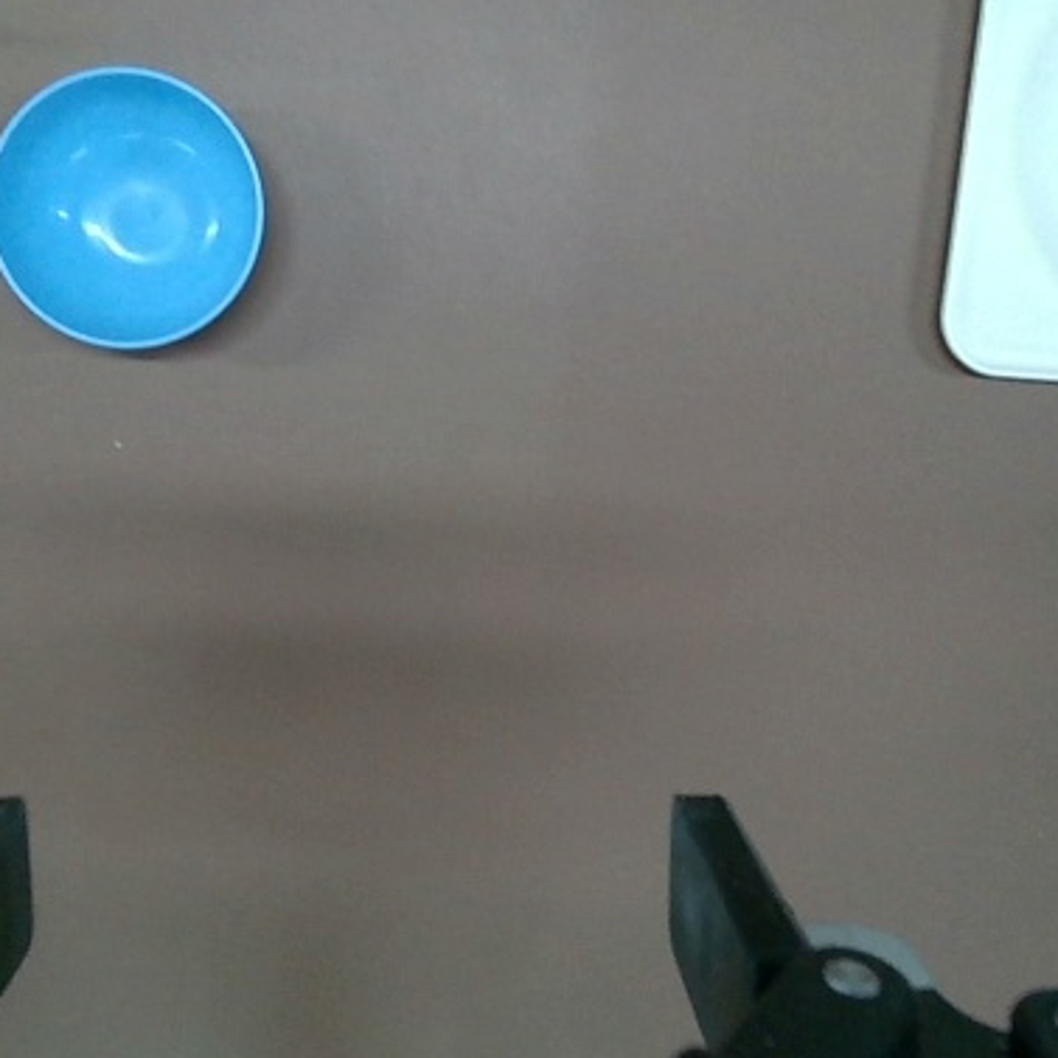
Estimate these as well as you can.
Prompt: Suppose the image is mirrored so that its left and right trade places. Is the blue bowl @ (x=122, y=200) then on the right or left side?
(A) left (B) right
Response: B

Prompt: If a printed copy of the photo were rotated by 180 degrees twice, where would the blue bowl @ (x=122, y=200) be, right or left?
(A) right (B) left
Response: B

